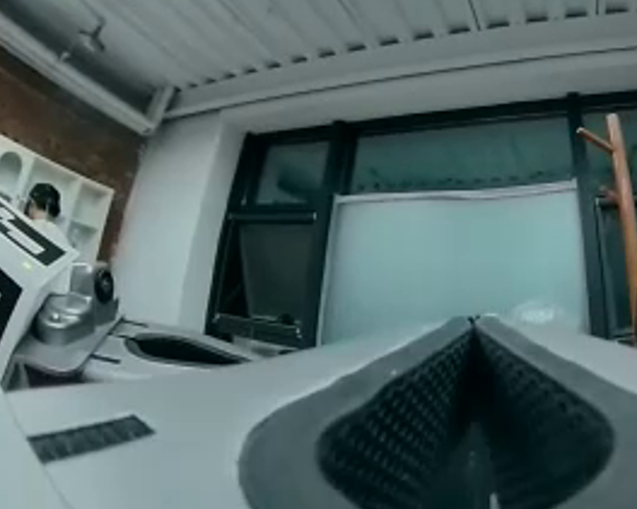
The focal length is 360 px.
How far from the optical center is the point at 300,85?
253.2 centimetres

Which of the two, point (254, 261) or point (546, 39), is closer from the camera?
point (546, 39)

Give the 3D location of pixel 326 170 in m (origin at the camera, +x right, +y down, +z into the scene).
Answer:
(0.043, -0.593, 2.649)

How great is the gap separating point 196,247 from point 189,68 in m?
1.447

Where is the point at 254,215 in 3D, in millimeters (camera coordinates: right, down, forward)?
(-498, -286, 3009)

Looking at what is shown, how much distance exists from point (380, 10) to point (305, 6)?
468 mm

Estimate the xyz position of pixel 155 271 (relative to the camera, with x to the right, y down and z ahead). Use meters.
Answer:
(-1.288, 0.170, 3.116)

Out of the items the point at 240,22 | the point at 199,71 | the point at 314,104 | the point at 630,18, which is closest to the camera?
the point at 630,18

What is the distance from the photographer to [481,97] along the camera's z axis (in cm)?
197.7

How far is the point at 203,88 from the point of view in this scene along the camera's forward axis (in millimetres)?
3182

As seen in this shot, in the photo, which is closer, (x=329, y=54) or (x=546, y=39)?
(x=546, y=39)

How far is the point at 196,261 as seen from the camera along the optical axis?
2.978 metres

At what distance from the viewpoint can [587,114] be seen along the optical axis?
5.644ft

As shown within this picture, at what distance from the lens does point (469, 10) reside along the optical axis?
160.8cm

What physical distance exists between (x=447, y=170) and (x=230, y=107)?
74.50 inches

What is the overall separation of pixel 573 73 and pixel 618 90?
384mm

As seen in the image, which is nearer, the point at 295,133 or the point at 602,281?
the point at 602,281

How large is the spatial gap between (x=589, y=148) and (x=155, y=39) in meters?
3.227

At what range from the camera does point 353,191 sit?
8.714 ft

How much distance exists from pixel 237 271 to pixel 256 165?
0.895 metres

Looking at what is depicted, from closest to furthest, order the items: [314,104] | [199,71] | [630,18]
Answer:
[630,18], [314,104], [199,71]

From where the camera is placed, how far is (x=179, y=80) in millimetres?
3189

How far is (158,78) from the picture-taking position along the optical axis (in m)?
3.231
